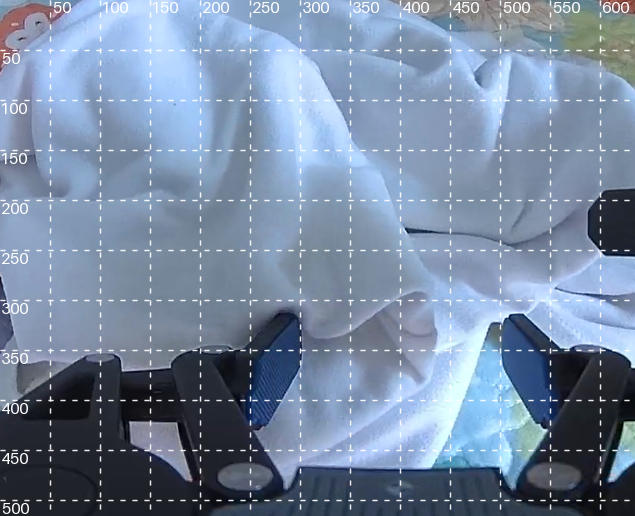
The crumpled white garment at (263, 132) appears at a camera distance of 17 cm.
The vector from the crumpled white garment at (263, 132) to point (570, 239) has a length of 12 cm.
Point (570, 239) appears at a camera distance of 19 cm.
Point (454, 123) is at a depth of 19 cm.
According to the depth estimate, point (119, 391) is 9 cm from the camera.
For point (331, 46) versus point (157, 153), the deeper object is point (331, 46).
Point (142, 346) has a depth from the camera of 15 cm.
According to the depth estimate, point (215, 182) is 17 cm from the camera.
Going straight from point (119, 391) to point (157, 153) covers 11 cm.
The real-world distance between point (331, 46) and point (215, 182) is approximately 9 cm.
